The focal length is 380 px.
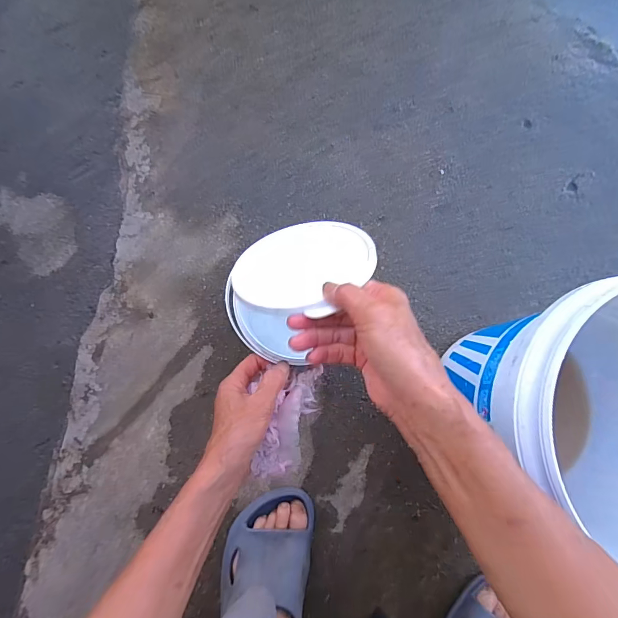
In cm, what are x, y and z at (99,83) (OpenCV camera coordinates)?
(-31.7, -34.2, 57.2)

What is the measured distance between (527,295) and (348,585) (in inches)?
19.01

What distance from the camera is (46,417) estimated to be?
49.5 centimetres

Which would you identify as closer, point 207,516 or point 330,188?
point 207,516

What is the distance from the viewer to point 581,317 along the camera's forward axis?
304mm

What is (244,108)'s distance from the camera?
1.938 feet

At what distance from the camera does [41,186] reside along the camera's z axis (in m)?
0.550

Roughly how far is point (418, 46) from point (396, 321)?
0.592 metres

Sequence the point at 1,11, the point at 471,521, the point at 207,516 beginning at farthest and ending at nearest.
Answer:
the point at 1,11 > the point at 207,516 > the point at 471,521

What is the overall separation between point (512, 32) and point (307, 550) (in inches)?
34.14

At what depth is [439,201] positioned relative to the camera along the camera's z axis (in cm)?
59.4

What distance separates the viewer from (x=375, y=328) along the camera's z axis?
260 millimetres

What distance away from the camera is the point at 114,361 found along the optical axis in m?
0.521

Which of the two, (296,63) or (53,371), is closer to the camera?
(53,371)

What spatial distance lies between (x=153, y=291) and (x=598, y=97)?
0.790 metres

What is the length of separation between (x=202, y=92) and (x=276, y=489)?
59.8cm

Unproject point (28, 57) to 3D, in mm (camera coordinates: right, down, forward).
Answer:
(-423, -379, 569)

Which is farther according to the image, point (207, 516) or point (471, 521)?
point (207, 516)

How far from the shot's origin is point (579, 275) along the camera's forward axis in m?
0.597

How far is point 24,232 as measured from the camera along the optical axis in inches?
21.05

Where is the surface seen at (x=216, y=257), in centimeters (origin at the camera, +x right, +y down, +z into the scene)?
(-13.6, -7.6, 55.4)

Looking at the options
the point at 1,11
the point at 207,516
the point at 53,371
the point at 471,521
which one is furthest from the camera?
the point at 1,11

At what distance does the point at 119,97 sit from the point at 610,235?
800mm
